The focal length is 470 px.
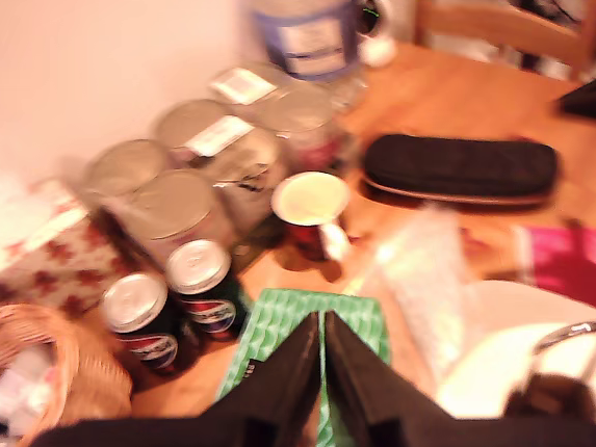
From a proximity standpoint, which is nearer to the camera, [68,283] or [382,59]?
[68,283]

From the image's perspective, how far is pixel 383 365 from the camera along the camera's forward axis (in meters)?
0.103

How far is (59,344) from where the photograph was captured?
16.33 inches

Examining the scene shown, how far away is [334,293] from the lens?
494 millimetres

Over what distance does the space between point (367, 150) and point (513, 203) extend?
0.626 feet

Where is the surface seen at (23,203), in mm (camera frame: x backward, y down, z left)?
(-530, -22, 304)

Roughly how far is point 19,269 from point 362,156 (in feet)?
1.390

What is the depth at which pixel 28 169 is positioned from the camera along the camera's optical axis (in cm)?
56.9

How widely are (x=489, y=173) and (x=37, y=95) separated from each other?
52.9 centimetres

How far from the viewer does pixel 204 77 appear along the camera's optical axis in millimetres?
691

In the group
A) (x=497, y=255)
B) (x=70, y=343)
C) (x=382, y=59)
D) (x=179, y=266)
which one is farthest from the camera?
(x=382, y=59)

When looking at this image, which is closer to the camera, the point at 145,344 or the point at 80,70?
the point at 145,344

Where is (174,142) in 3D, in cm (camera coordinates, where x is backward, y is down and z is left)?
(-59.1, -10.1, 15.4)

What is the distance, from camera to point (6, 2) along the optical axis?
1.579 ft

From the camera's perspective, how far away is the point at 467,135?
0.670 metres

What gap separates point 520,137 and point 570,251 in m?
0.198

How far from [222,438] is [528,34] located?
0.904 metres

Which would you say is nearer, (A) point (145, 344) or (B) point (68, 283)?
(A) point (145, 344)

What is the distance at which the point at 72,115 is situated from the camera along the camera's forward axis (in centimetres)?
57.9

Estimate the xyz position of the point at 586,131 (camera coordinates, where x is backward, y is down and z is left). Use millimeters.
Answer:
(-630, -124, -388)

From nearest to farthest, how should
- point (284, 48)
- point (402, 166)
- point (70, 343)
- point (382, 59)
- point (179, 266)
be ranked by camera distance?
point (70, 343), point (179, 266), point (402, 166), point (284, 48), point (382, 59)

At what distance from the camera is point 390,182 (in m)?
0.592

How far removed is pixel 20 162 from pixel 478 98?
0.633 meters
